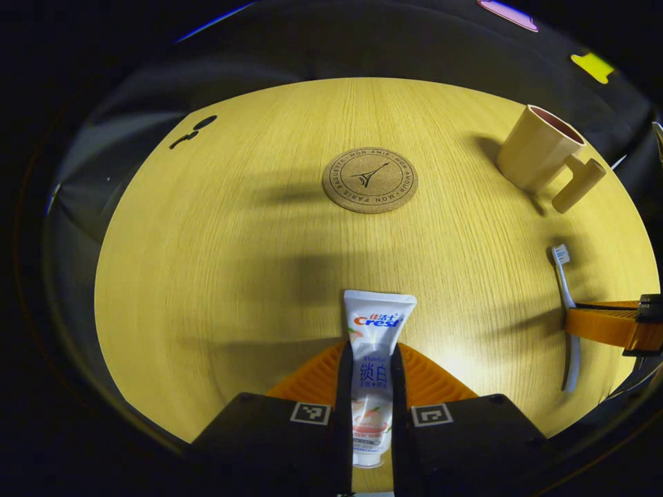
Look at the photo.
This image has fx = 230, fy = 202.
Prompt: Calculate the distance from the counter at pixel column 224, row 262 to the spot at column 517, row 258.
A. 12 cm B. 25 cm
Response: B.

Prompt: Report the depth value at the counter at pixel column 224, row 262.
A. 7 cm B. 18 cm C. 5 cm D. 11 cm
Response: B.

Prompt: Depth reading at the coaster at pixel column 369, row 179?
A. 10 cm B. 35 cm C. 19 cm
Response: C.

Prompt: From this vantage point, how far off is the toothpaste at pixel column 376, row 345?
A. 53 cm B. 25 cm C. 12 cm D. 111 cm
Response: C.

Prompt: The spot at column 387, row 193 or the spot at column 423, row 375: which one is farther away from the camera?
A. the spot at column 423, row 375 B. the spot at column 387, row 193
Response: B.

